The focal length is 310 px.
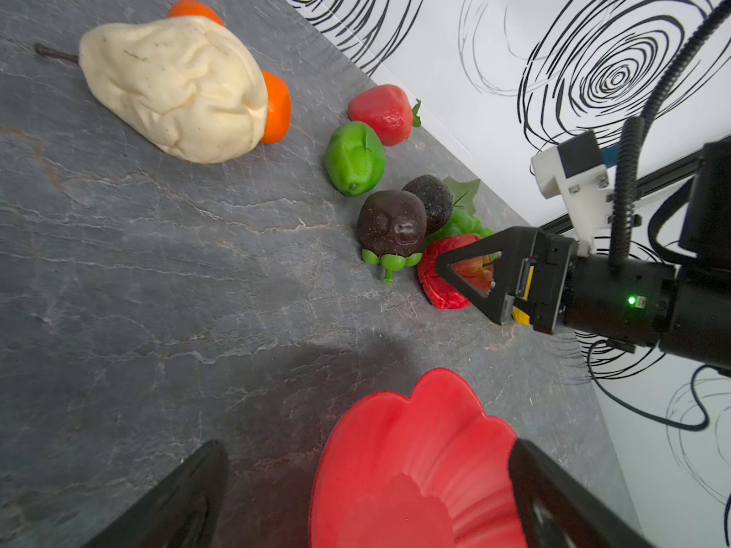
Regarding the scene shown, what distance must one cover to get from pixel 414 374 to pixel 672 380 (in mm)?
648

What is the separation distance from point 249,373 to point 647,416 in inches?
30.86

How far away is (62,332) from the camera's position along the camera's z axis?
0.129m

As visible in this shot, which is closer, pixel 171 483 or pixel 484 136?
pixel 171 483

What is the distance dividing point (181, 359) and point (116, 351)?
2.6 centimetres

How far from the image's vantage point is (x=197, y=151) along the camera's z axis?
0.169 meters

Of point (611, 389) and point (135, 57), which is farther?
point (611, 389)

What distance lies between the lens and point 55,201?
144 mm

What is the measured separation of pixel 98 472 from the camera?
12.2cm

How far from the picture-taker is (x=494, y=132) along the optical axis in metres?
0.563

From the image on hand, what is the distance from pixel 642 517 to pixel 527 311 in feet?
2.167

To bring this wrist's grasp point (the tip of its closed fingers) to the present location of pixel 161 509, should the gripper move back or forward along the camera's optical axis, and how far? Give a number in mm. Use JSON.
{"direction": "back", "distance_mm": 28}

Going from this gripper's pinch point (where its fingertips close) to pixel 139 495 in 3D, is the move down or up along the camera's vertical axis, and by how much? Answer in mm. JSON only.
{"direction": "down", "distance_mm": 34}

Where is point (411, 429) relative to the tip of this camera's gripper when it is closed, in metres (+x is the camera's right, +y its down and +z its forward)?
(0.031, 0.048, 0.115)

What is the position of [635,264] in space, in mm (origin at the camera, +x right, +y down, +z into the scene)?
(184, -6, 205)

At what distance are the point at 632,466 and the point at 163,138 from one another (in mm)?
875

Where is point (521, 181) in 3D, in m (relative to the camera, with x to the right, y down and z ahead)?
(0.346, -0.189, 0.673)

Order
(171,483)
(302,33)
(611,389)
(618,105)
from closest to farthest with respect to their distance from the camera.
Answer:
(171,483) < (302,33) < (618,105) < (611,389)

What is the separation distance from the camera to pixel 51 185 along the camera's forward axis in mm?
145

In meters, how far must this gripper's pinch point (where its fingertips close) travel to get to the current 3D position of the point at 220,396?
0.101

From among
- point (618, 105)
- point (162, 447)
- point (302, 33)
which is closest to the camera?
point (162, 447)

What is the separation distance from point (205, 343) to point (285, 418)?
60mm

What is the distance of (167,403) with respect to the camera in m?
0.144

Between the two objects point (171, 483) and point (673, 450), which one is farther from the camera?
point (673, 450)

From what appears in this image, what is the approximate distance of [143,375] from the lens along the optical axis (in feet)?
0.466

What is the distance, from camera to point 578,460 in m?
0.440

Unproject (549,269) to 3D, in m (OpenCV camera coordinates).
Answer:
(0.129, -0.003, 0.212)
